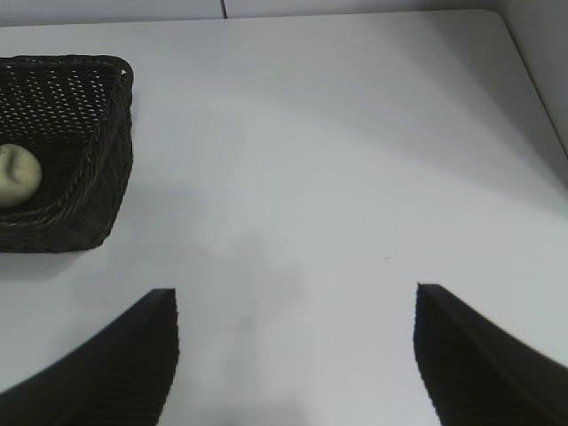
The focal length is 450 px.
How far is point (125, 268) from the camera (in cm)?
39.8
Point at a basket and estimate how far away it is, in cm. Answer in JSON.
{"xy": [64, 104], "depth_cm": 45.5}
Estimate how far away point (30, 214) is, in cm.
31.8
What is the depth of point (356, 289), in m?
0.374
